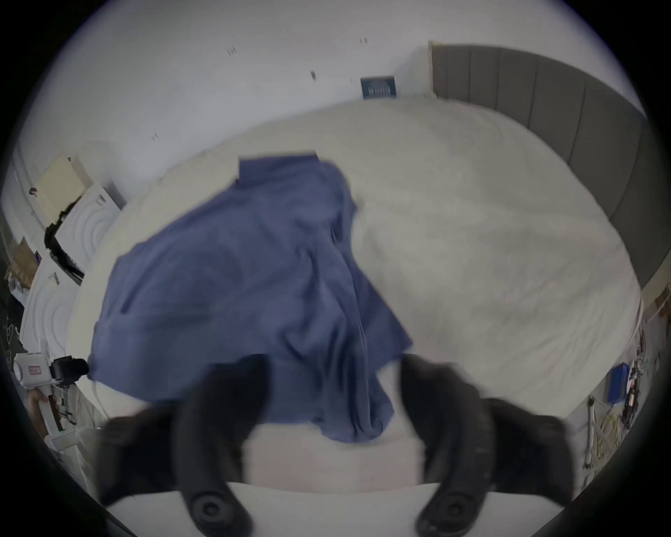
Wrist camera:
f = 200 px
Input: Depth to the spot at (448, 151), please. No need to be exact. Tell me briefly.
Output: 0.29 m.
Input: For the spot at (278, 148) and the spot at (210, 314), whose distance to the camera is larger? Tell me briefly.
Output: Probably the spot at (278, 148).
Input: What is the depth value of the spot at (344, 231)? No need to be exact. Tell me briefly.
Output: Estimated at 0.22 m.
